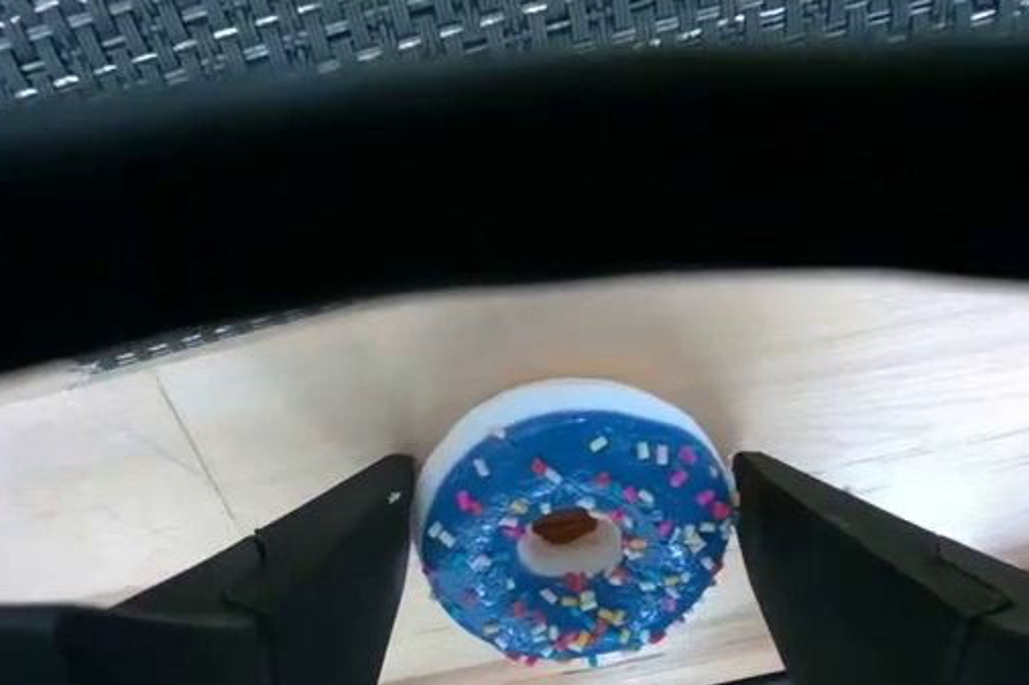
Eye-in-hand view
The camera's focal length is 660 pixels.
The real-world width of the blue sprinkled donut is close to 5 centimetres.
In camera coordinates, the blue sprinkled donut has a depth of 9 centimetres.
